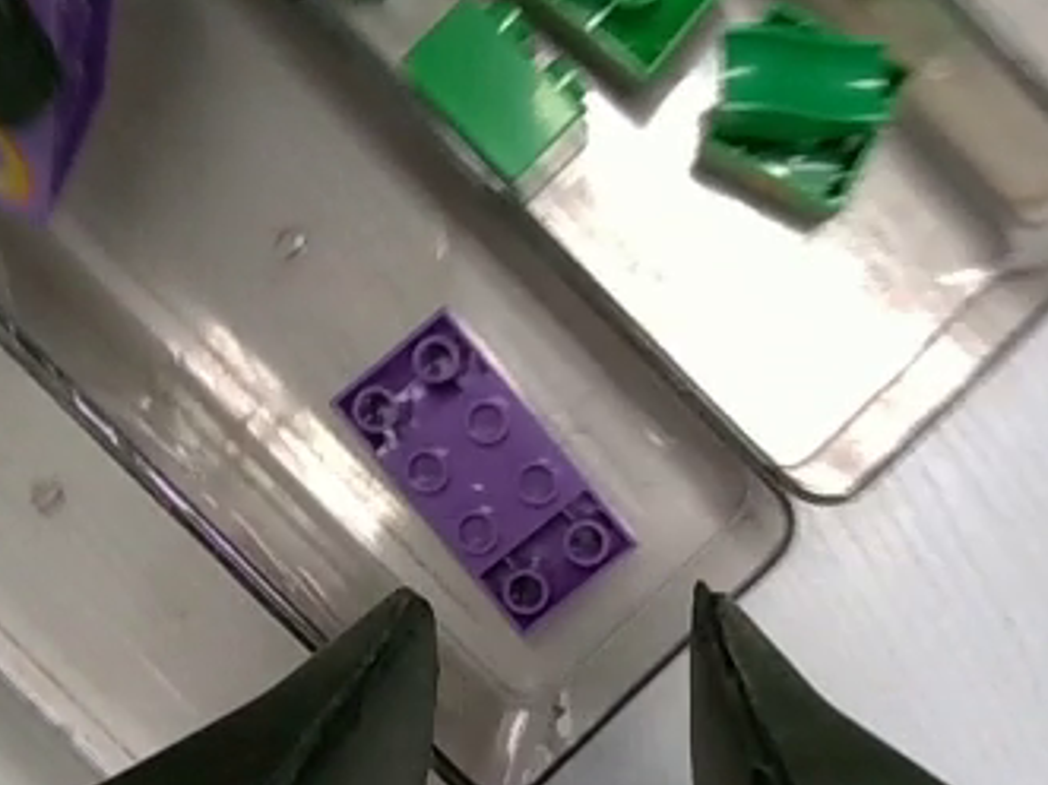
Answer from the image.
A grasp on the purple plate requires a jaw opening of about 3 cm.
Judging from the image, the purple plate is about 6 cm long.
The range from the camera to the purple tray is 27 cm.
